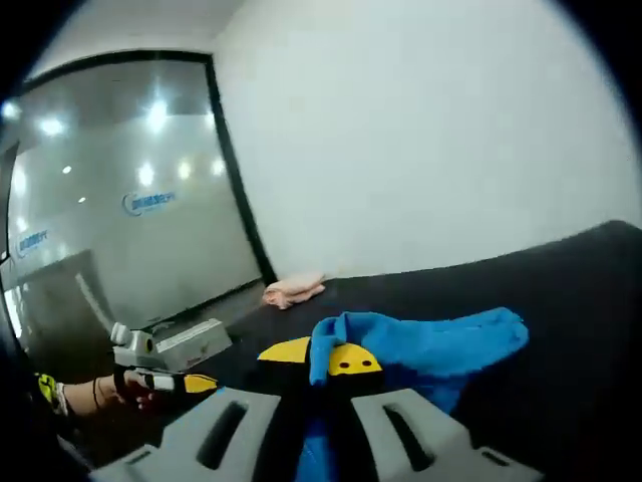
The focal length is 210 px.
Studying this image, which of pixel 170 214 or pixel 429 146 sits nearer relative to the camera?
pixel 429 146

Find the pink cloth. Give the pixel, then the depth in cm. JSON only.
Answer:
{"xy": [294, 291], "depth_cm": 59.9}

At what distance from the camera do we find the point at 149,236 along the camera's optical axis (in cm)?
62.6

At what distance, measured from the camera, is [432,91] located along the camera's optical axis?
379 millimetres

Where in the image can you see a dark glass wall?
(130,201)

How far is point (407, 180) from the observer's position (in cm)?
50.7

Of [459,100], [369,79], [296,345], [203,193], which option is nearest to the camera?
[296,345]

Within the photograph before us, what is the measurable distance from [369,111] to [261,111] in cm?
49.6

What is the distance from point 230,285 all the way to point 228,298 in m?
0.06

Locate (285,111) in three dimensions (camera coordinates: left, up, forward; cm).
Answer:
(13.0, 48.2, 67.8)

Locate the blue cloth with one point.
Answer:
[441,345]

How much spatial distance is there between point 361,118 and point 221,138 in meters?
0.77

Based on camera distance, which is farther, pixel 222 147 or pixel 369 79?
pixel 222 147

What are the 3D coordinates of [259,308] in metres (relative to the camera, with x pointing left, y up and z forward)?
(0.211, -0.235, 0.686)

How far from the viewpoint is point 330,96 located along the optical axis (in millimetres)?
556

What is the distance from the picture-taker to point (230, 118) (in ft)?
2.92

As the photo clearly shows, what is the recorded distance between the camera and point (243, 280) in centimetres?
92.0

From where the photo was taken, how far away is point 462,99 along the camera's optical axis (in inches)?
13.37

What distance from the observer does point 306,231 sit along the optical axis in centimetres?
78.5

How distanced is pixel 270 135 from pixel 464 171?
2.305 feet
